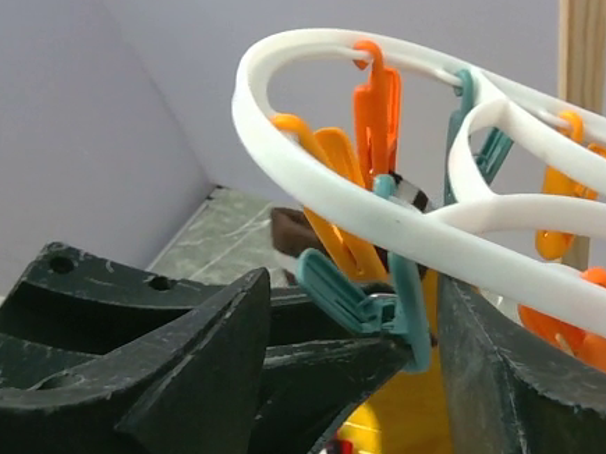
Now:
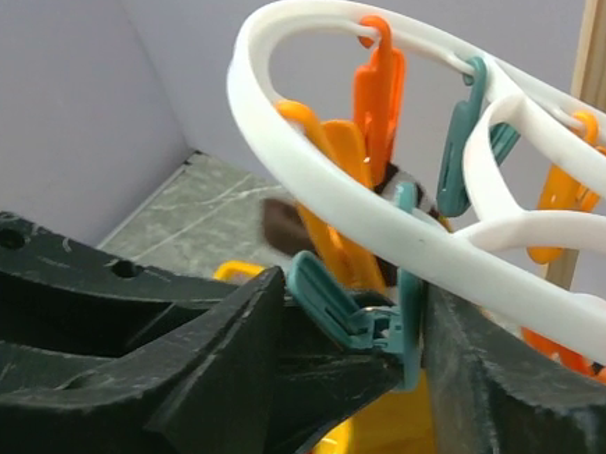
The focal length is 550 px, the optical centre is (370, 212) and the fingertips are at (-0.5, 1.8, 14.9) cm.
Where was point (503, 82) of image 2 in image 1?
[489, 90]
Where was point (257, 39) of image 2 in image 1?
[256, 67]
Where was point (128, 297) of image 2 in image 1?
[165, 306]
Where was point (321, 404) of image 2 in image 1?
[339, 388]
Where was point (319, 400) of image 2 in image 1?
[337, 383]
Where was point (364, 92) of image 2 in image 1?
[362, 110]
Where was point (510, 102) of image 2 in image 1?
[494, 106]
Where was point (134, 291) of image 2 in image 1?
[169, 301]
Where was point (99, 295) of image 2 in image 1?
[140, 307]
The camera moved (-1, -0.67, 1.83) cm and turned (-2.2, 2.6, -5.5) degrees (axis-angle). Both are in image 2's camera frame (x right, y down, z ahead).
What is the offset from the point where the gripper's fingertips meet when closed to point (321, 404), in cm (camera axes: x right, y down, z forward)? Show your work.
Match in image 1: (339, 388)
Lens distortion: small
With the camera's turn undone = (339, 388) rotated by (2.2, -2.6, 5.5) degrees = (299, 361)
Disparity in y = 361 - 404 = -43 px
Pixels from centre = 361 - 212 = 149 px
Depth = (focal length * move down - pixels from centre * move ahead) / disparity = (550 * (-0.67) - 149 * 1.83) / (-43) = (-368.5 - 272.67) / (-43) = -641.17 / (-43) = 14.9 cm
Right of the camera = (x - centre x) * depth / focal length = (321 - 370) * 14.9 / 550 = -1.3 cm
Down from the camera = (y - centre y) * depth / focal length = (404 - 212) * 14.9 / 550 = 5.2 cm
Offset = (right, down, depth) - fingertips = (-1.3, 5.2, 14.9) - (-0.5, 1.8, 14.9) = (-0.8, 3.4, 0.0) cm
If I closed now, would that point be between the fingertips? no
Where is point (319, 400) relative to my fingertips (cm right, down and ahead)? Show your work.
Match in image 1: (337, 383)
Lens distortion: small
With the camera's turn undone = (337, 383) rotated by (2.2, -2.6, 5.5) degrees = (297, 356)
Disparity in y = 356 - 400 = -44 px
Pixels from centre = 356 - 212 = 144 px
Depth = (focal length * move down - pixels from centre * move ahead) / disparity = (550 * (-0.67) - 144 * 1.83) / (-44) = (-368.5 - 263.52) / (-44) = -632.02 / (-44) = 14.4 cm
Right of the camera = (x - centre x) * depth / focal length = (319 - 370) * 14.4 / 550 = -1.3 cm
Down from the camera = (y - centre y) * depth / focal length = (400 - 212) * 14.4 / 550 = 4.9 cm
Offset = (right, down, depth) - fingertips = (-1.3, 4.9, 14.4) - (-0.5, 1.8, 14.9) = (-0.8, 3.1, -0.5) cm
If I closed now, would that point be between the fingertips? maybe
